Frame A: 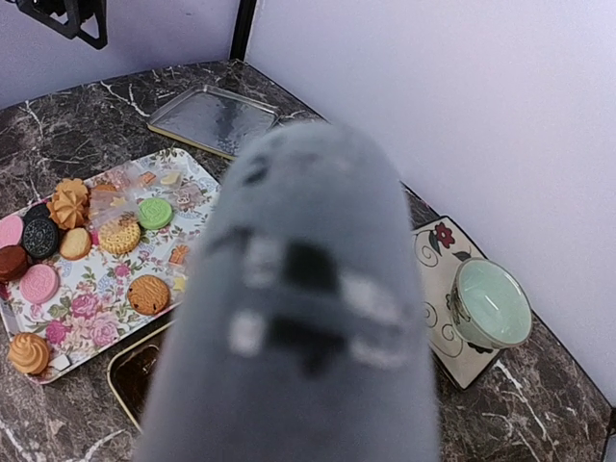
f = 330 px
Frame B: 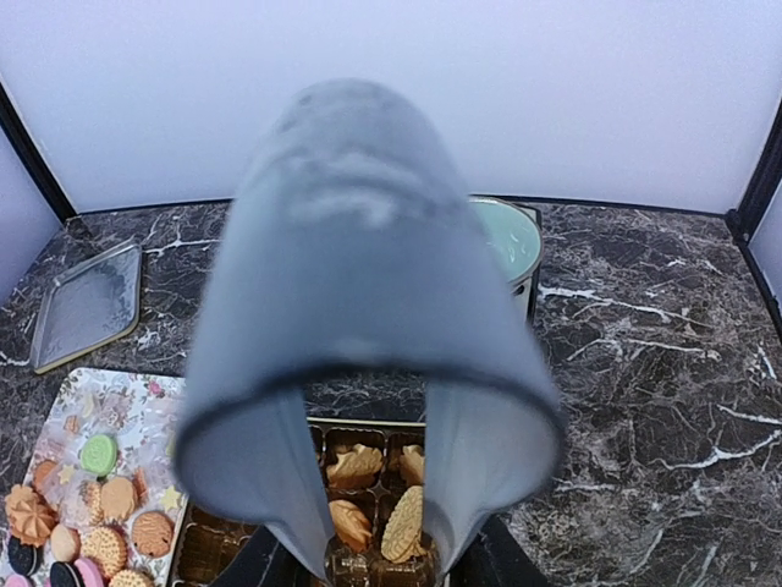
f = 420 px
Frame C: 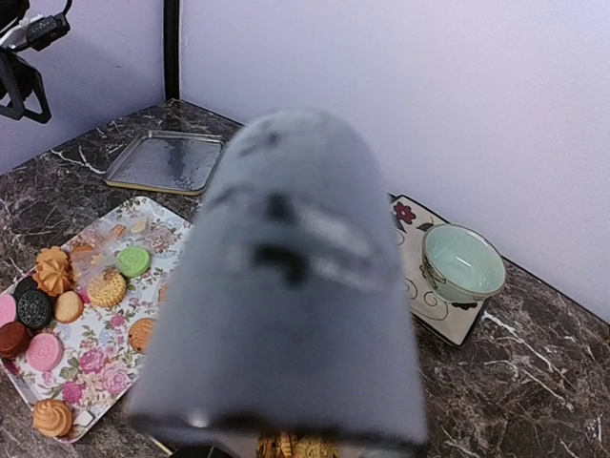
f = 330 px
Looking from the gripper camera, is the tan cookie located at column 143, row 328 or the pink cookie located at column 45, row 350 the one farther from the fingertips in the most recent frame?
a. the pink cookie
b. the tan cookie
a. the pink cookie

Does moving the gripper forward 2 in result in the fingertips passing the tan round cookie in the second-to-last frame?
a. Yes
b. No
b. No

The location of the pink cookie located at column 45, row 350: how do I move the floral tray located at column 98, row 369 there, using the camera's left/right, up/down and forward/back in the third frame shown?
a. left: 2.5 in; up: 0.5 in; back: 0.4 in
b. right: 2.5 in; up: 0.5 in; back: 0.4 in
a. left: 2.5 in; up: 0.5 in; back: 0.4 in

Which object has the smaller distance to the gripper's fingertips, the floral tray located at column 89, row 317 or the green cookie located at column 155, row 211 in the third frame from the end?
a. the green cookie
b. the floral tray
b. the floral tray

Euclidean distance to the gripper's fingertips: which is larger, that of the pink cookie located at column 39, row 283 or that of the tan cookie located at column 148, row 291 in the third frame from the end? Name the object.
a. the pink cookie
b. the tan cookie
a. the pink cookie

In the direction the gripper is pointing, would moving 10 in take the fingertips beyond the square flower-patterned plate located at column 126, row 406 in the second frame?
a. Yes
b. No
a. Yes

